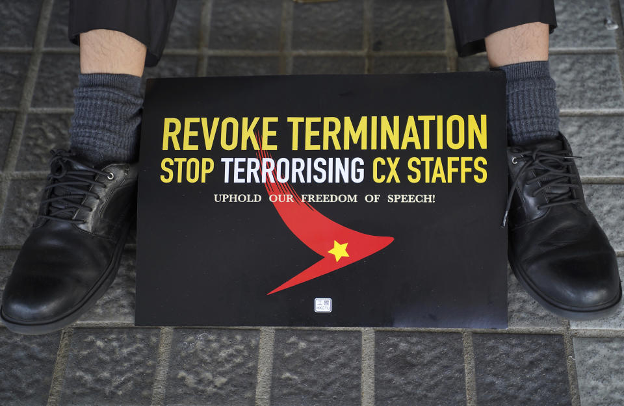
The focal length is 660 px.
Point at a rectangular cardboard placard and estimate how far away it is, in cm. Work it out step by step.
Location: (323, 202)
Opposite edges: (138, 204), (505, 197)
Apparent size = √((505 − 138)² + (204 − 197)²) = 367 px
Real size ≈ 40.8 cm
Distance = focal length × real size / apparent size = 660 × 40.8 / 367 = 73.4 cm
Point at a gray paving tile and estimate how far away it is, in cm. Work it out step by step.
Location: (111, 366)
Opposite edges: (63, 386), (156, 349)
Apparent size = √((156 − 63)² + (386 − 349)²) = 100 px
Real size ≈ 11.3 cm
Distance = focal length × real size / apparent size = 660 × 11.3 / 100 = 74.6 cm
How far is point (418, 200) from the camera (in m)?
0.727
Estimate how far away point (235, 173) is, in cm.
74.2
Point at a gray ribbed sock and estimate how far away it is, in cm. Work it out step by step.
Location: (106, 117)
Opposite edges: (102, 164), (110, 73)
Apparent size = √((110 − 102)² + (164 − 73)²) = 91 px
Real size ≈ 10.1 cm
Distance = focal length × real size / apparent size = 660 × 10.1 / 91 = 73.3 cm
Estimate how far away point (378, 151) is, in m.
0.739
